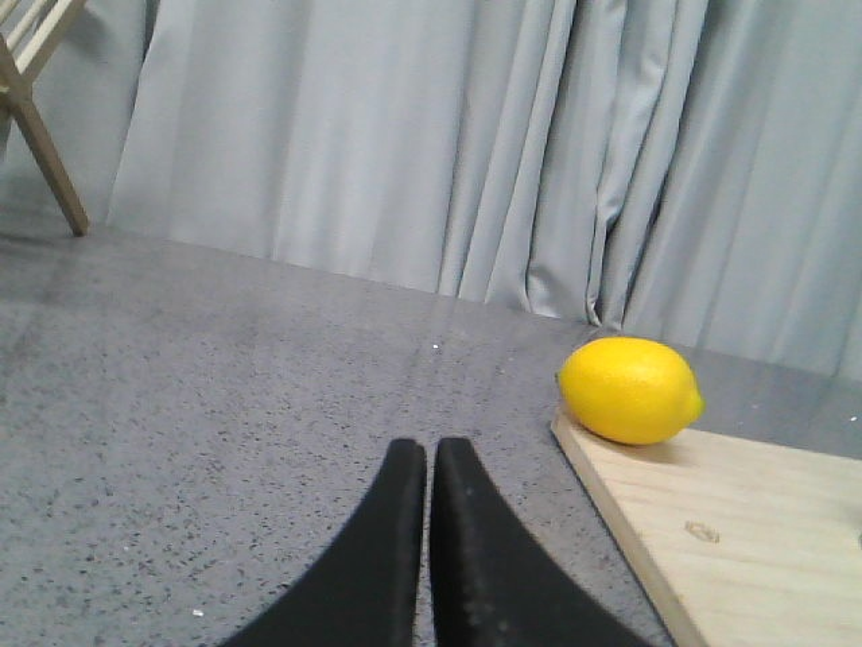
Q: If the gripper moved sideways into the lemon, which side of the gripper, left or right, would lead into the contact, as the camera sees it?
1: right
2: left
A: 1
Q: On a round trip from its current spot to the lemon and back, does the gripper's return leg head left in the camera view?
1: yes
2: no
A: 1
